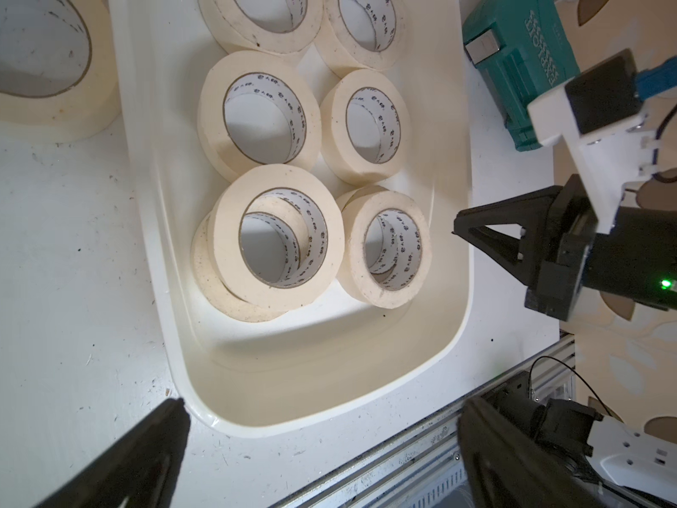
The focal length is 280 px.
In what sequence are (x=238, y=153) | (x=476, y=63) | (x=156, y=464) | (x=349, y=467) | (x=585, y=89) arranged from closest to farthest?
(x=156, y=464)
(x=585, y=89)
(x=238, y=153)
(x=349, y=467)
(x=476, y=63)

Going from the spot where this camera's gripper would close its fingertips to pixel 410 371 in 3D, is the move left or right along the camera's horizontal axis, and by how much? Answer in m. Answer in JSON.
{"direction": "right", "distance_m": 0.076}

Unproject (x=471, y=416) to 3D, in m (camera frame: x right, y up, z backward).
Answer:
(0.041, -0.047, -0.091)

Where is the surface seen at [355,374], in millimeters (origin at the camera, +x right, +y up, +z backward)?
(16, -117, -296)

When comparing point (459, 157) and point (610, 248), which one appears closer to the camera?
point (610, 248)

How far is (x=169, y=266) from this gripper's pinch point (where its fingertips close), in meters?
0.149

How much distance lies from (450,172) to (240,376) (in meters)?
0.319

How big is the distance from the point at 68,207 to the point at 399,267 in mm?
317

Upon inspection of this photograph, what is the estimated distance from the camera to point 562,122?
0.618ft

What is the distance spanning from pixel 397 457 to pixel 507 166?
489 millimetres

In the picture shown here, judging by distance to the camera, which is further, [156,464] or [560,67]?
[560,67]

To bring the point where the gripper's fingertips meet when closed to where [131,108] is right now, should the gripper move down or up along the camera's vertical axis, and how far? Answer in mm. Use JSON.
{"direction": "up", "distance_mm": 132}

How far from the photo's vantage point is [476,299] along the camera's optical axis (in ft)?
1.625

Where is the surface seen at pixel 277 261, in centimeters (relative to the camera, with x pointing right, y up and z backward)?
(-6.8, -0.8, -30.7)

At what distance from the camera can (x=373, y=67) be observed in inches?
12.80

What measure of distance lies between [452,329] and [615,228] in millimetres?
173

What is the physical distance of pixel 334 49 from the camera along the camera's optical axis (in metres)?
0.311

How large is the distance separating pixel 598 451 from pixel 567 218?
1.116 ft

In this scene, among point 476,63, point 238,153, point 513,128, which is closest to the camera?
point 238,153

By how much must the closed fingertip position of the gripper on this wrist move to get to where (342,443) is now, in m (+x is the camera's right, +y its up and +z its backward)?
(0.009, -0.173, -0.264)

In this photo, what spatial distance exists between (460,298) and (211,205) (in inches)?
11.55

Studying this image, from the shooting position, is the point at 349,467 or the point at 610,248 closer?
the point at 610,248

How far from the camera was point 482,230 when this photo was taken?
0.272 metres

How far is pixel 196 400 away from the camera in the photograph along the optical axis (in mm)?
187

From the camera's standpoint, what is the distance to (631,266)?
0.645 feet

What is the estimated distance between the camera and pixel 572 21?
643 millimetres

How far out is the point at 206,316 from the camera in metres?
0.269
